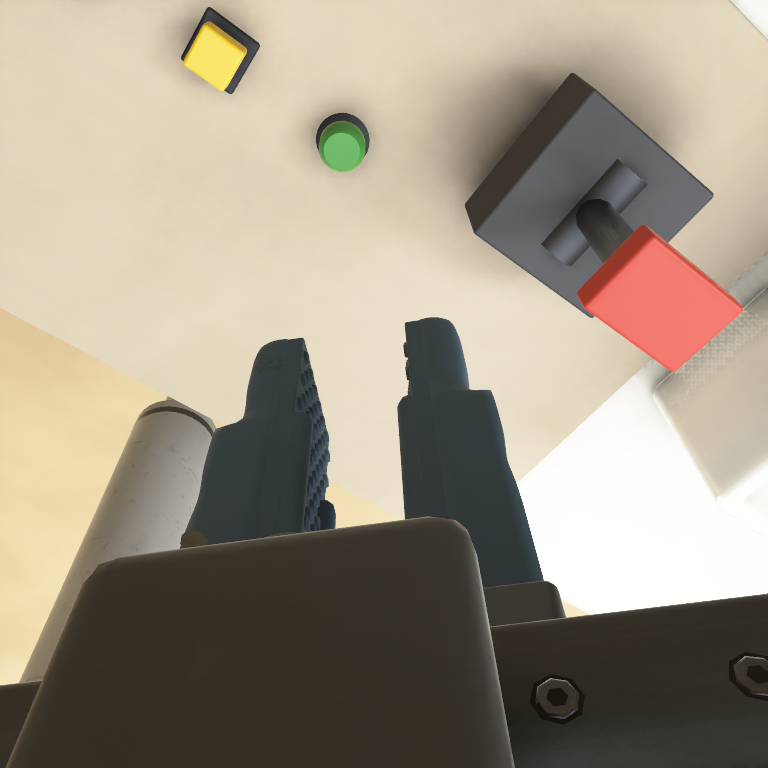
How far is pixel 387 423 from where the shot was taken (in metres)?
0.53

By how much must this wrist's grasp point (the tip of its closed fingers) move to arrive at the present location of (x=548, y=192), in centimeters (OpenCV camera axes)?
(8.9, -9.8, 21.0)

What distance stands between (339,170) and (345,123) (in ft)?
0.08

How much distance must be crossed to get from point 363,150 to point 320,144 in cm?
2.4

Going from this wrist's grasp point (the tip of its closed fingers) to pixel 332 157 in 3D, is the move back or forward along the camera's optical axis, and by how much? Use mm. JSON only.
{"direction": "forward", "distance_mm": 238}

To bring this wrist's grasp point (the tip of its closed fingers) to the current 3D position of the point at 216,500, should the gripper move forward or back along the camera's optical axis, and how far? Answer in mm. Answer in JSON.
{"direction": "back", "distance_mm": 48}

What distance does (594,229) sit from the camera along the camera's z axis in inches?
13.63

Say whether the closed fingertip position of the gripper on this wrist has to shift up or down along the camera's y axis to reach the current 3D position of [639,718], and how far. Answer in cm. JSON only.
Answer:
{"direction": "down", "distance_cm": 2.9}

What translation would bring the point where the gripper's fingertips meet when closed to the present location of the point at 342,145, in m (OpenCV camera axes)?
(-0.019, -0.131, 0.235)

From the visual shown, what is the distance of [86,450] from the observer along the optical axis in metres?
1.61

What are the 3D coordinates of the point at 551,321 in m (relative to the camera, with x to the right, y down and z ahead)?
(0.113, -0.042, 0.482)

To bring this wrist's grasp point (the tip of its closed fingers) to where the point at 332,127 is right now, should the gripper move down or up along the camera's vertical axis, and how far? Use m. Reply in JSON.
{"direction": "up", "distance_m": 0.140}

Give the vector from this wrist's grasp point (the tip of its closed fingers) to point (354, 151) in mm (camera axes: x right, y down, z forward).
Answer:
(-12, -128, 237)

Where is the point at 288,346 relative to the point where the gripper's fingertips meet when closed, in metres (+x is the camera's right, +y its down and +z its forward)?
(-0.016, -0.007, -0.010)

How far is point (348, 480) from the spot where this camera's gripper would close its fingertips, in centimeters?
40.4

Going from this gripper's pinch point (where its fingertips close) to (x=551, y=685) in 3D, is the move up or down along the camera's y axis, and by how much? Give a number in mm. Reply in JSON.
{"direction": "down", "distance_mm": 28}

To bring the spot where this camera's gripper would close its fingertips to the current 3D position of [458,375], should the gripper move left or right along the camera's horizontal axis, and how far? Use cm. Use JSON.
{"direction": "right", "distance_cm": 1.8}

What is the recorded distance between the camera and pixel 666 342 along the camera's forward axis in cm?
29.4

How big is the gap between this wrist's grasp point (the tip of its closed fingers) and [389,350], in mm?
334
